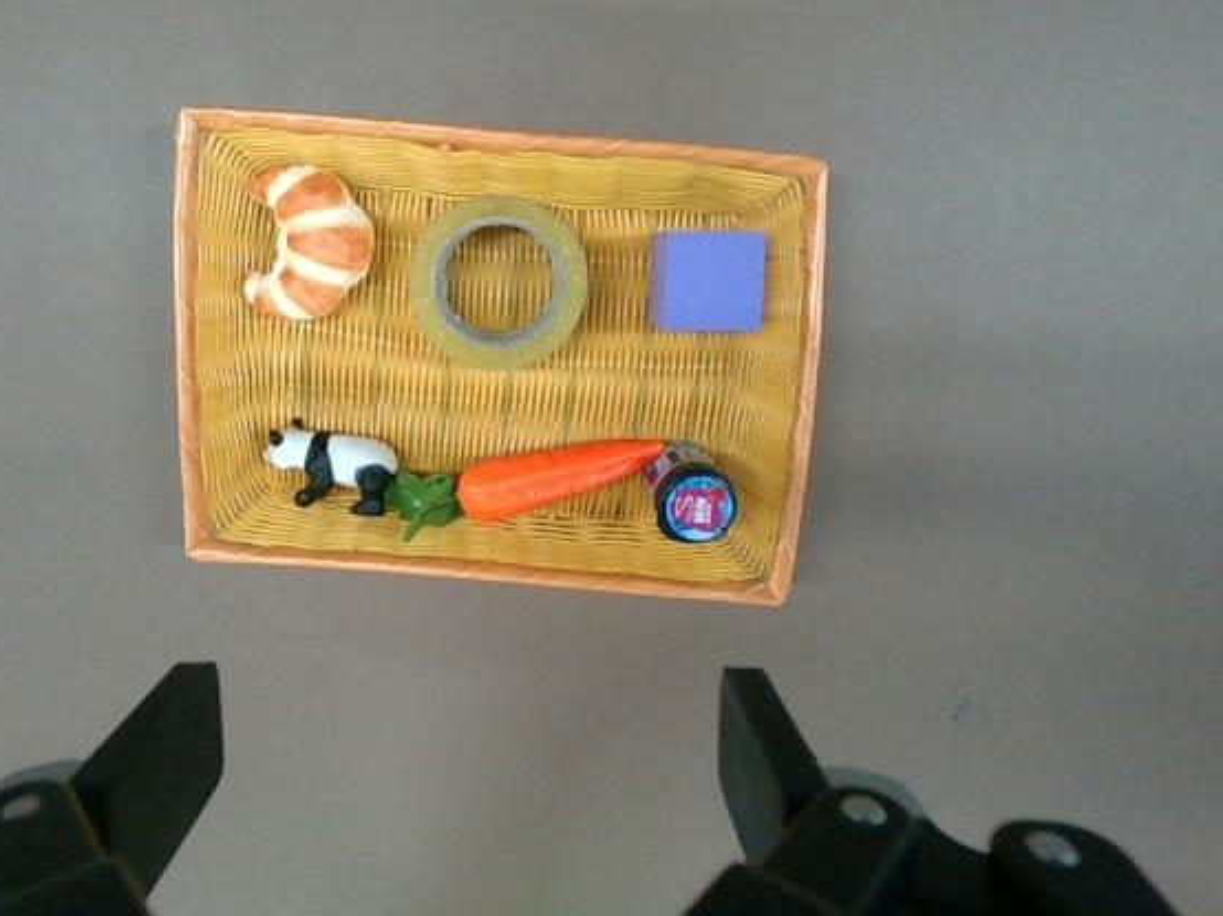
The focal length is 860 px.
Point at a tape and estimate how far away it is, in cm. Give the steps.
Position in the image: (429, 288)
Endpoints: (409, 282), (588, 282)
Size in the image = 588 − 409 = 179 px
Real size ≈ 11.2 cm
Distance = focal length × real size ÷ size in the image = 860 × 11.2 ÷ 179 = 53.8 cm
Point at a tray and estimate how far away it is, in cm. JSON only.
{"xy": [495, 142], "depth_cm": 51.5}
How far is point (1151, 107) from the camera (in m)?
0.568
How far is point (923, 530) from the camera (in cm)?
61.0
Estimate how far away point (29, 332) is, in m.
0.595
